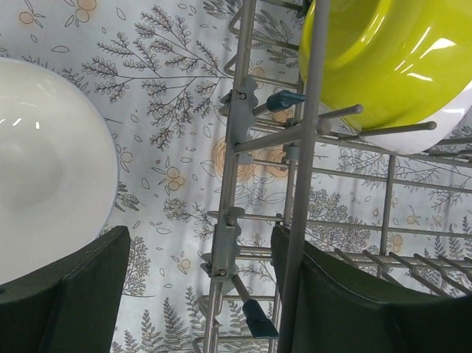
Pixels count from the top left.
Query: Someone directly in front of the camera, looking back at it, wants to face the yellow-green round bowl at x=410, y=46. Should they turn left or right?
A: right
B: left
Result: B
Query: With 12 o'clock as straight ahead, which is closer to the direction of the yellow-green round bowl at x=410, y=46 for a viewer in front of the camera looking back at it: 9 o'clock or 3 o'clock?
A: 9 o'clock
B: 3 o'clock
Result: A
